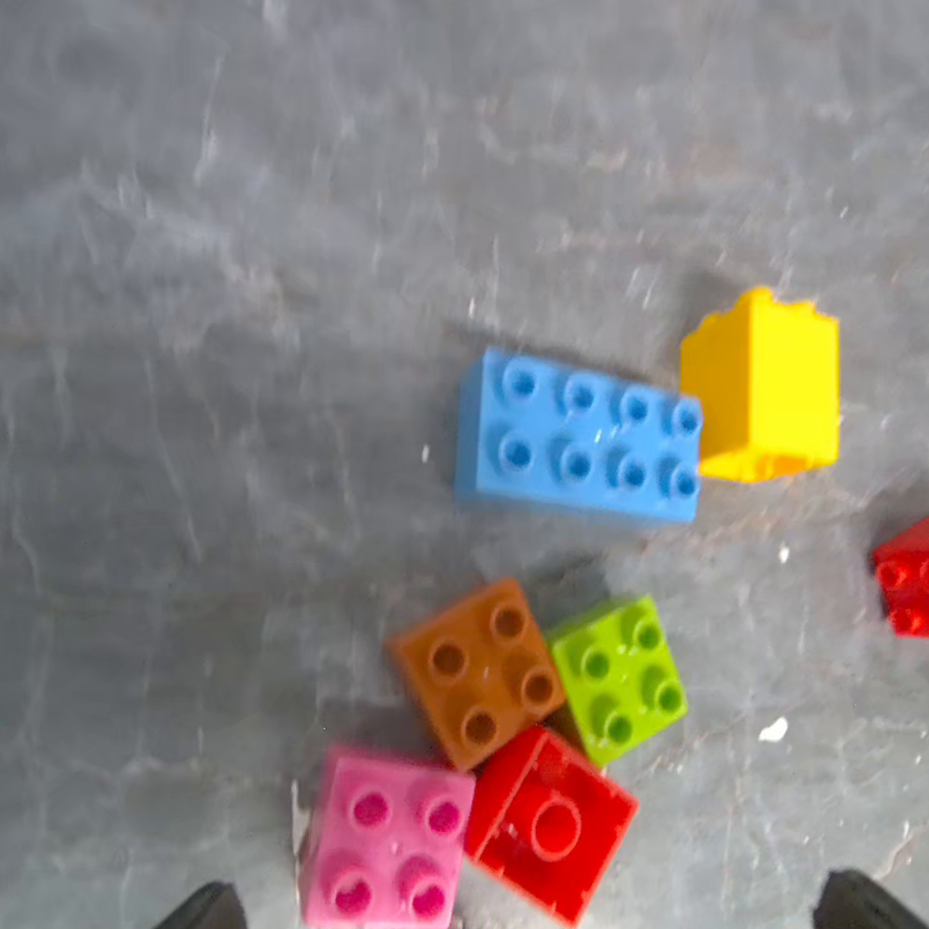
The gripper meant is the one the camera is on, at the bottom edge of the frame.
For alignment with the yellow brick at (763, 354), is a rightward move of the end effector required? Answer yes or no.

yes

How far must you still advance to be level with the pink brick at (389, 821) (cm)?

3.1

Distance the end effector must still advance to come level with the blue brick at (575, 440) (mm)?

90

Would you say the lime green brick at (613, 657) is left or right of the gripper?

right

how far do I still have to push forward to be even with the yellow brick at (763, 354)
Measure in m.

0.110

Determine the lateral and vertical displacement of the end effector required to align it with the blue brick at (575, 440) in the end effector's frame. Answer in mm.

right: 13, up: 42

